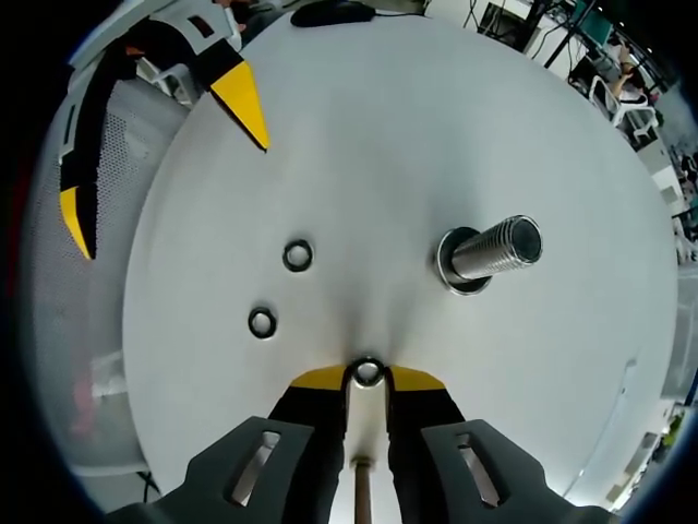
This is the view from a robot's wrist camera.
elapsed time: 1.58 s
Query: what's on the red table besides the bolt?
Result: the table is white, not red; there are small metal rings on it
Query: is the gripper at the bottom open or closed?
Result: closed around a small ring
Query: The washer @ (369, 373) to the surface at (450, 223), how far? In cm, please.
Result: The direct distance between the washer @ (369, 373) and the surface at (450, 223) works out to 10.2 centimeters.
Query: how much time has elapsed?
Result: 1.58 s have elapsed.
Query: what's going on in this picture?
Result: a gripper with yellow-tipped jaws holds a small metal ring over a white table, with two more rings and a threaded bolt nearby and another gripper at the upper left.
